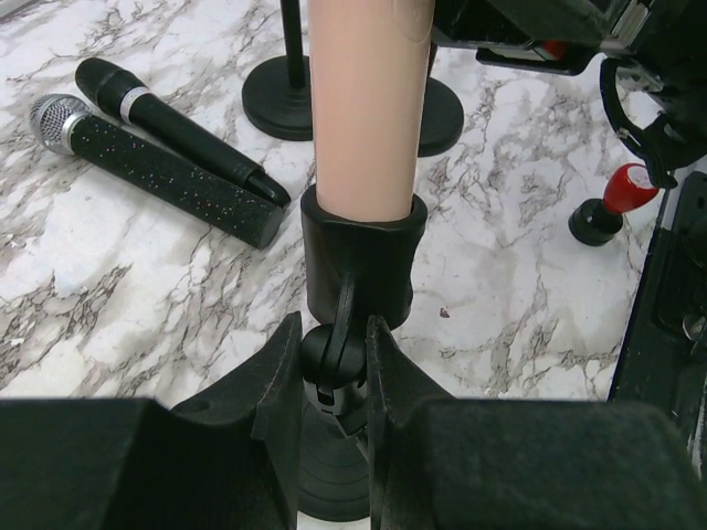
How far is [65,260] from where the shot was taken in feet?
1.13

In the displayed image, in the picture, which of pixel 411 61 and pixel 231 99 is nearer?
pixel 411 61

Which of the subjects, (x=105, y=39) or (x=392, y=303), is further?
(x=105, y=39)

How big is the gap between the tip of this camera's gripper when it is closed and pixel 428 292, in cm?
22.2

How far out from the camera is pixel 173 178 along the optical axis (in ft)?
1.14

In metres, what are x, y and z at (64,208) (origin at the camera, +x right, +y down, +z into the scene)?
(-0.250, -0.053, 0.366)

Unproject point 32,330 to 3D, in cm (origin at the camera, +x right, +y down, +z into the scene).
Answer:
(-23.9, 4.4, 31.5)

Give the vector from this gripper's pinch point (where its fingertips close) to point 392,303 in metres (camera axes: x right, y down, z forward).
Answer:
(0.019, -0.007, 0.005)

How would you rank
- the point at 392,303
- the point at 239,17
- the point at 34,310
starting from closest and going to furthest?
1. the point at 392,303
2. the point at 34,310
3. the point at 239,17

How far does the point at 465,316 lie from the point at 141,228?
0.28 metres

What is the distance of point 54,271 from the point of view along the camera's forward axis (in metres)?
0.34

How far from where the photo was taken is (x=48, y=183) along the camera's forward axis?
376 millimetres

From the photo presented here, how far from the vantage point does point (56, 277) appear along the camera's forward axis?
0.34m

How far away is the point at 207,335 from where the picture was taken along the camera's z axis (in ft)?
1.07

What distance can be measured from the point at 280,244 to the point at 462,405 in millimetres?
344

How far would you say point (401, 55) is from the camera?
112 millimetres

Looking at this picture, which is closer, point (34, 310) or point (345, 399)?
point (345, 399)

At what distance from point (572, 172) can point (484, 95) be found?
13.1cm

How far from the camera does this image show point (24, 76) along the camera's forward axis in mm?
433

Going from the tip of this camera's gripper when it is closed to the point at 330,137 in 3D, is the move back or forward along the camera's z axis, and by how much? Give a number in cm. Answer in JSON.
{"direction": "back", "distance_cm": 2.2}

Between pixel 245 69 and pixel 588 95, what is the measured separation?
393mm

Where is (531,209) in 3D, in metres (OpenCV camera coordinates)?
(0.167, -0.058, 0.412)

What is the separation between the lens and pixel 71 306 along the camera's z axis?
32.6cm

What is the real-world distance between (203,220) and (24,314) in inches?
5.81

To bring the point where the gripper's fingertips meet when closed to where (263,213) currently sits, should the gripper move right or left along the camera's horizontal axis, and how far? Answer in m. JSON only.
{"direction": "left", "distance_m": 0.067}

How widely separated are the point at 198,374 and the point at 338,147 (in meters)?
0.24

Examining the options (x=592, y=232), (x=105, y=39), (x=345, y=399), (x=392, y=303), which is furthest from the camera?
(x=105, y=39)
